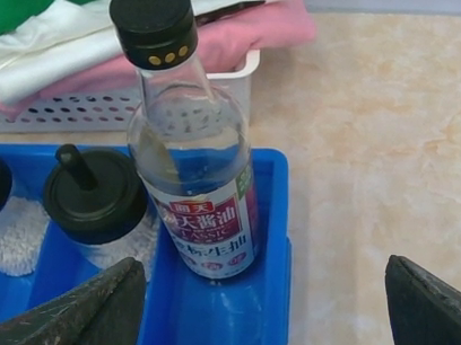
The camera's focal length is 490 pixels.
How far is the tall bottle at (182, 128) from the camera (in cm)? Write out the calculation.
True size ≈ 6.0 cm
Opposite edges: (129, 136), (245, 119)
Apparent size = sqrt((245 - 129)^2 + (136 - 119)^2) = 117 px
Distance = focal length * true size / apparent size = 490 * 6.0 / 117 = 25.1 cm
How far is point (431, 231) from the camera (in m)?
0.414
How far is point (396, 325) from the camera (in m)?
0.138
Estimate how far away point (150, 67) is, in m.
0.198
